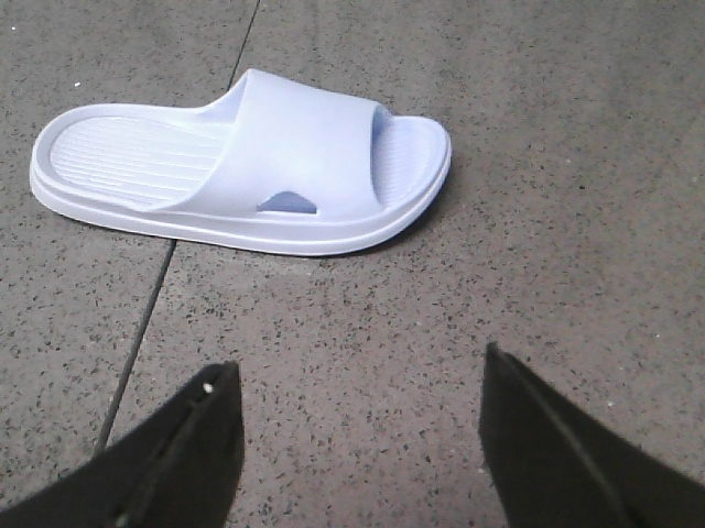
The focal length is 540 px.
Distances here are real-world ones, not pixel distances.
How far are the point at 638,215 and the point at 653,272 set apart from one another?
43mm

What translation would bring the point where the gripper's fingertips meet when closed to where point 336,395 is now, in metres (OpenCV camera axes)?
(-0.009, 0.034, 0.130)

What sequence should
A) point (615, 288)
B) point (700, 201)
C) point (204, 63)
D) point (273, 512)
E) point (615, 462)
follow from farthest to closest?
1. point (204, 63)
2. point (700, 201)
3. point (615, 288)
4. point (273, 512)
5. point (615, 462)

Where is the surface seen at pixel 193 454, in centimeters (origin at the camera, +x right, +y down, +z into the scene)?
(-2.5, 3.3, 8.7)

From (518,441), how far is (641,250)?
0.25m

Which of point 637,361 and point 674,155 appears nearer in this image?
point 637,361

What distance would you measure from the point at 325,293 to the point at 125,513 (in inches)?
8.62

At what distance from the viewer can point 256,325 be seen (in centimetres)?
27.0

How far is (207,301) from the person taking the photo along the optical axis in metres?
0.28

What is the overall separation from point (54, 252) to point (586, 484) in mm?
299

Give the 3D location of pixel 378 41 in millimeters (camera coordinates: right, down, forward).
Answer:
(24, -171, 444)

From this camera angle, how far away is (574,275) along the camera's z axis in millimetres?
291

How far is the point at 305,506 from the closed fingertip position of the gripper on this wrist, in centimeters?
12.3

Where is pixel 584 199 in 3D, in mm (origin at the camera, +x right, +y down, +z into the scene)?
(141, -31, 328)

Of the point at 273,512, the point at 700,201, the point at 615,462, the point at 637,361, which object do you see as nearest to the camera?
the point at 615,462

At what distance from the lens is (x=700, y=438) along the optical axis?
235 millimetres

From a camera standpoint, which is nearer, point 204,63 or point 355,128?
point 355,128

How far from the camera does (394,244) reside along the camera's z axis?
30.5cm

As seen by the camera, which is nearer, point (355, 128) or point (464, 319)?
point (464, 319)

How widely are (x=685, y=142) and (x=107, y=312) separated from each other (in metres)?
0.37

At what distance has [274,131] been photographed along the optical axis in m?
0.28

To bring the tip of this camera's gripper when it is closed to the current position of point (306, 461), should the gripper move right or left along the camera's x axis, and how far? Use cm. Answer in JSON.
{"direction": "left", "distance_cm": 2.1}

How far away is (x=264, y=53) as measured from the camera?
0.43 m

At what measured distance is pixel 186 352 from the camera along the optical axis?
0.852 ft

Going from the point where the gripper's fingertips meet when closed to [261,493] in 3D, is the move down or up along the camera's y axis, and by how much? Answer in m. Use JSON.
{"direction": "down", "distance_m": 0.065}

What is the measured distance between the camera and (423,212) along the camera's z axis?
321 millimetres

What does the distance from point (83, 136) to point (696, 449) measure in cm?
35.1
